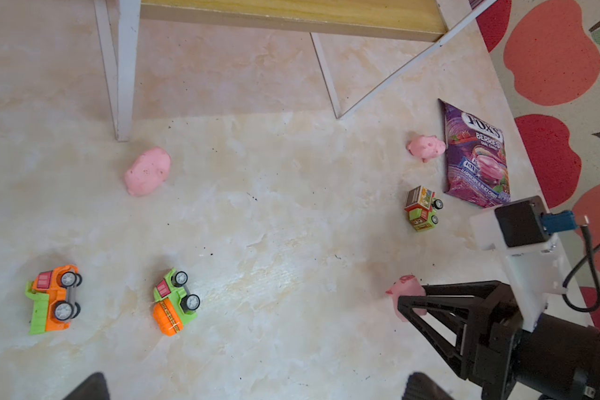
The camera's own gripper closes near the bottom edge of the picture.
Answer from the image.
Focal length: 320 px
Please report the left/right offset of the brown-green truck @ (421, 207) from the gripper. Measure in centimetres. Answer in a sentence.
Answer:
The lateral move that lines the hand up with the brown-green truck @ (421, 207) is 22.4 cm to the right.
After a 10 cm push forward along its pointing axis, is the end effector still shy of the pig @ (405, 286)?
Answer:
Yes.
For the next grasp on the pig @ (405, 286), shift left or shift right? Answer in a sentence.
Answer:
To center on the pig @ (405, 286), the arm must translate right.
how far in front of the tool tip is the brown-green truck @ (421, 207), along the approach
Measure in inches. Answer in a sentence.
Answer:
For the fingertips to be even with the brown-green truck @ (421, 207), the arm must advance 12.4 in.
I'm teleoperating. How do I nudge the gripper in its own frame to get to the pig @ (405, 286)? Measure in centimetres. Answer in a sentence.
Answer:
In the gripper frame, the offset from the fingertips to the pig @ (405, 286) is 16.3 cm to the right, 13.9 cm down and 20.8 cm forward.
